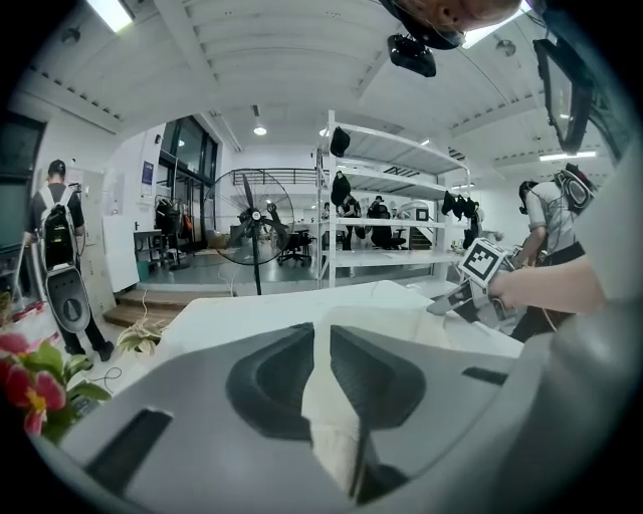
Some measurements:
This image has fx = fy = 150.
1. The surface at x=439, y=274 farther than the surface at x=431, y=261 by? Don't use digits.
two feet
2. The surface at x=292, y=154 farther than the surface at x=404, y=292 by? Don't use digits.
nineteen feet
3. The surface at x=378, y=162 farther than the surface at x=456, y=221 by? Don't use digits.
one foot
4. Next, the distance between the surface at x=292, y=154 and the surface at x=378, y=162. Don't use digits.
twenty feet
